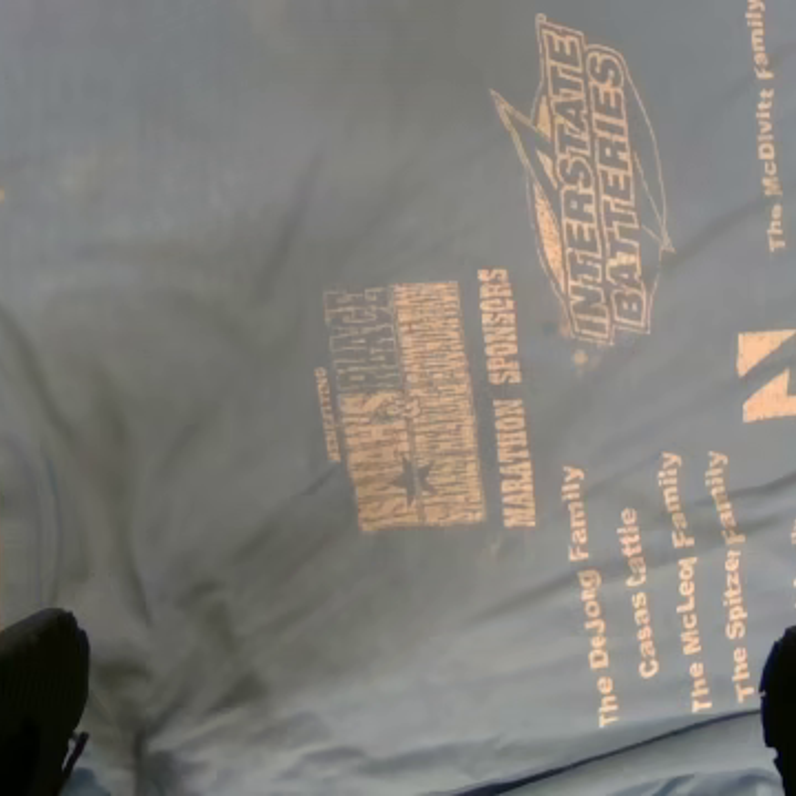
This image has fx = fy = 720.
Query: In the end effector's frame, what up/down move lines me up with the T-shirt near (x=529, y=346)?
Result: 28 millimetres down
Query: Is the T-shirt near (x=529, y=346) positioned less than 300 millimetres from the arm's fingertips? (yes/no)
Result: yes
